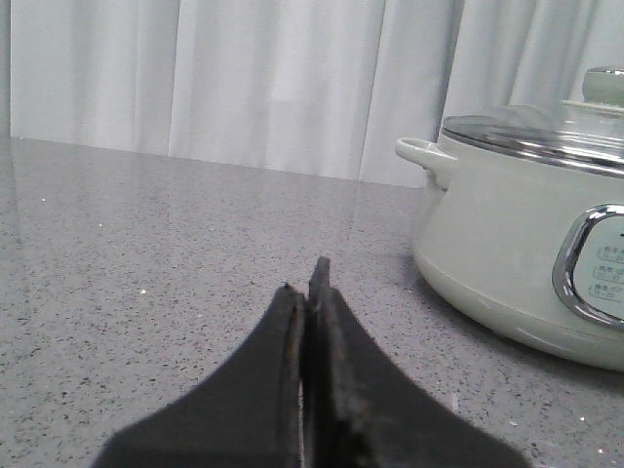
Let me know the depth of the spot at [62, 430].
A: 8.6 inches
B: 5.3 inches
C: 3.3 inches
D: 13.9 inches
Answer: A: 8.6 inches
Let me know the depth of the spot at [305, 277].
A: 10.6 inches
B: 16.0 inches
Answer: B: 16.0 inches
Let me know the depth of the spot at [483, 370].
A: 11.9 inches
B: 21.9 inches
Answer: A: 11.9 inches
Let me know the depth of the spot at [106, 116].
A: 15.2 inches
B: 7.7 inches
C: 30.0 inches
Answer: C: 30.0 inches
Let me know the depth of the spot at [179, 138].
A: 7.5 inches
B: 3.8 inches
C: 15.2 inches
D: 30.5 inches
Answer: D: 30.5 inches
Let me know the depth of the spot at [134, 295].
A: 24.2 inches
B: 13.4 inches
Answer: B: 13.4 inches
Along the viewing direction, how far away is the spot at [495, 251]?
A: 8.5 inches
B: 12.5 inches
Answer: B: 12.5 inches
